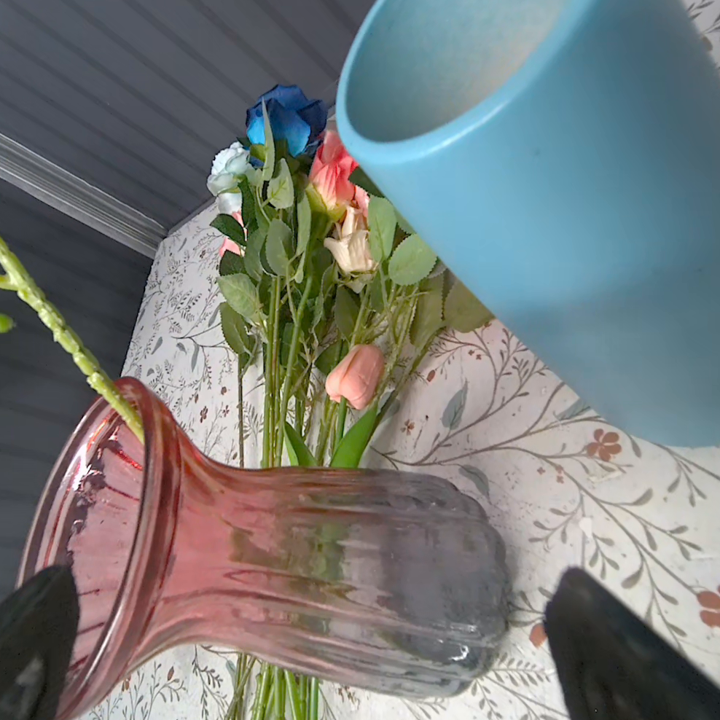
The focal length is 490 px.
Input: For alignment with the blue cylindrical pot seen at column 585, row 178, what lateral step should the arm take? In meters, please. Roughly is fine.
Output: right: 0.06 m
Input: How much approach distance remains between the fingertips and the blue cylindrical pot seen at column 585, row 178? In meters, please. Roughly is fine.
Output: roughly 0.05 m
